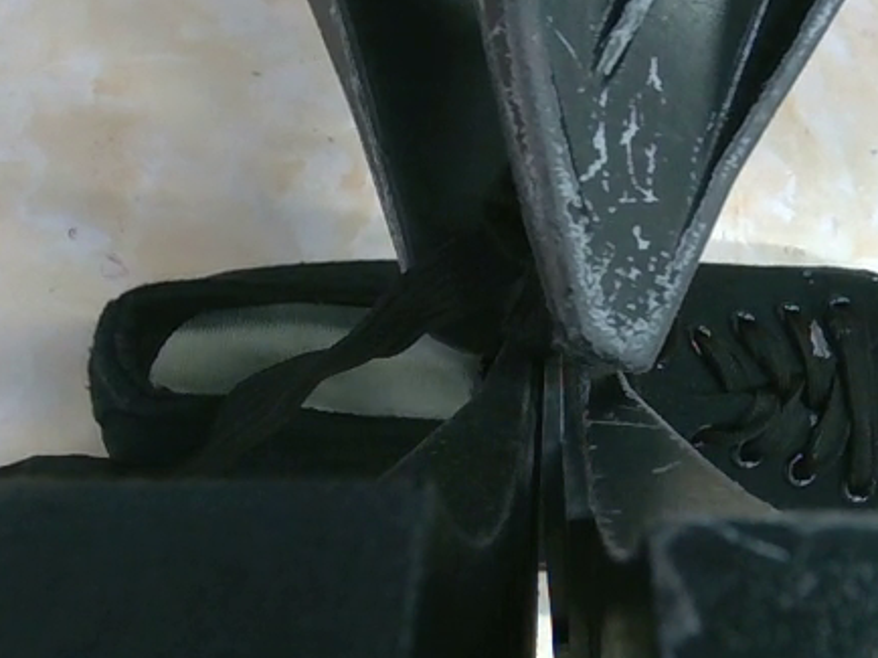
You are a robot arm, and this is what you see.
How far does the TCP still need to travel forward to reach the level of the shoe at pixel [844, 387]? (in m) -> 0.034 m
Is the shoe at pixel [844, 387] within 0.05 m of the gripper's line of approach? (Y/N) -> N
